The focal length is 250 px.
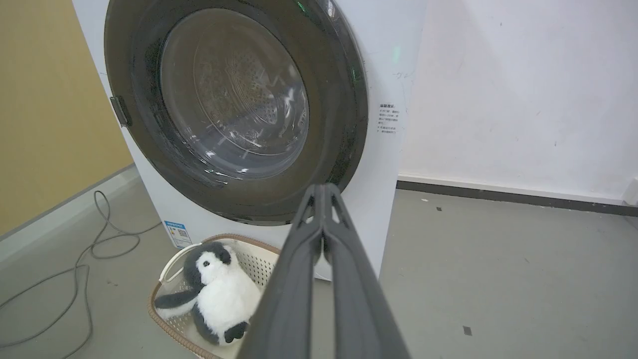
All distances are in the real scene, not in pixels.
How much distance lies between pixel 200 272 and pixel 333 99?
450mm

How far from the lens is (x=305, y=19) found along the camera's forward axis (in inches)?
12.50

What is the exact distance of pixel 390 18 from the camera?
315mm

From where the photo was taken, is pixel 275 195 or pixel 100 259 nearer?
pixel 275 195

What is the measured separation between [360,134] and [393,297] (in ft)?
1.571

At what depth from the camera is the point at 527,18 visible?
63.9 cm

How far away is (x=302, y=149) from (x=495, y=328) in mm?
611

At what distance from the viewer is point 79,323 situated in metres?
0.582

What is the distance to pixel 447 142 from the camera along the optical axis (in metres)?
0.872

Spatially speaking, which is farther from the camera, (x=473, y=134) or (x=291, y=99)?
(x=473, y=134)

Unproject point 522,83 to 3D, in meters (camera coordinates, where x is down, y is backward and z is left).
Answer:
(-0.289, -0.725, -0.622)

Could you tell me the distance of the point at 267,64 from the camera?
0.416 meters

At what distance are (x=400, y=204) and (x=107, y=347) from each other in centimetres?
95.8

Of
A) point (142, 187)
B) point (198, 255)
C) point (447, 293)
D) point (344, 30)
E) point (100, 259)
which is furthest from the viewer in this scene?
point (142, 187)

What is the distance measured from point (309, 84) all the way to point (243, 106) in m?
0.171

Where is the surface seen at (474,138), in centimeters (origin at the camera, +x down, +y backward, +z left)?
(-13.5, -84.4, -54.4)

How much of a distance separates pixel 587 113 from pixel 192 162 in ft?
3.771

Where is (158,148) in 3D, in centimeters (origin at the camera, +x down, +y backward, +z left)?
(-6.1, -50.9, 33.6)

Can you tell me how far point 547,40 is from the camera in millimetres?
655

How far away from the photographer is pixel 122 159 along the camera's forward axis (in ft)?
3.611

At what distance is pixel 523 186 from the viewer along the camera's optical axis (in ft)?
2.930

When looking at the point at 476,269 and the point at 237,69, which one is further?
the point at 476,269

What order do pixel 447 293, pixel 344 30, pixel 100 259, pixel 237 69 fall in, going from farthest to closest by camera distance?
1. pixel 100 259
2. pixel 447 293
3. pixel 237 69
4. pixel 344 30
